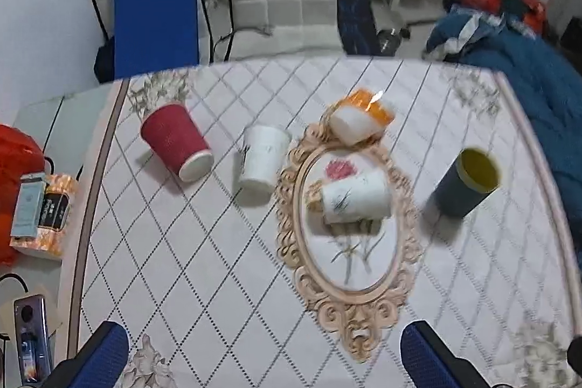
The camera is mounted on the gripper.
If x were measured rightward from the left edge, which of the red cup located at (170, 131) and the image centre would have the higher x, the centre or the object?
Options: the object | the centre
the centre

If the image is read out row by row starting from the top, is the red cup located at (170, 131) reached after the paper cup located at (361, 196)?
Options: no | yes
no

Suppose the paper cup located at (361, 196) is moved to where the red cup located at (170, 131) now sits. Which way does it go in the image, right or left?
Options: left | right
left

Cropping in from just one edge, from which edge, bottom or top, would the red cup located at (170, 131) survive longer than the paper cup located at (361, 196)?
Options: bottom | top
bottom

